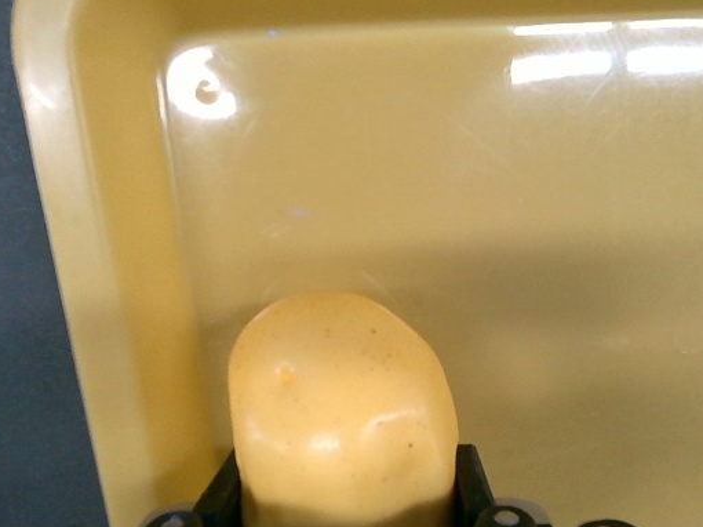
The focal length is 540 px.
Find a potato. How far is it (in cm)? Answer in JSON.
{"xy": [346, 424], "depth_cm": 12.6}
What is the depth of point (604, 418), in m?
0.197
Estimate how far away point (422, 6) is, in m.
0.160
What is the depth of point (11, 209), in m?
0.159
